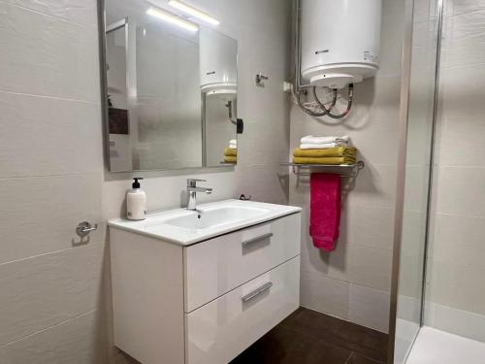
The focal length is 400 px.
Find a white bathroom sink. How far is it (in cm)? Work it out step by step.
Position in the image: (205, 219)
Opposite edges: (110, 225), (300, 210)
Size in the image = sqrt((300 - 110)**2 + (225 - 210)**2) = 191 px
Physical size ~ 84.9 cm
Depth = focal length * physical size / size in the image = 400 * 84.9 / 191 = 177.8 cm
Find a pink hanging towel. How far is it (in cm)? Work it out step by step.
Position in the image: (325, 210)
Opposite edges: (325, 174), (325, 249)
Size in the image = 249 - 174 = 75 px
Physical size ~ 45.3 cm
Depth = focal length * physical size / size in the image = 400 * 45.3 / 75 = 241.6 cm
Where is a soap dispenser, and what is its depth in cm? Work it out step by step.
Position in the image: (136, 202)
Opposite edges: (136, 177), (136, 219)
Size in the image = 219 - 177 = 42 px
Physical size ~ 17.7 cm
Depth = focal length * physical size / size in the image = 400 * 17.7 / 42 = 168.6 cm
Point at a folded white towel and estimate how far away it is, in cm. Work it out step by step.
Position in the image: (323, 140)
Opposite edges: (301, 140), (348, 139)
Size in the image = sqrt((348 - 301)**2 + (140 - 139)**2) = 47 px
Physical size ~ 27.5 cm
Depth = focal length * physical size / size in the image = 400 * 27.5 / 47 = 234.0 cm
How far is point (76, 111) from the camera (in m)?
1.56
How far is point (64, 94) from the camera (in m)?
1.53
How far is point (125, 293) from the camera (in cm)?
163.1
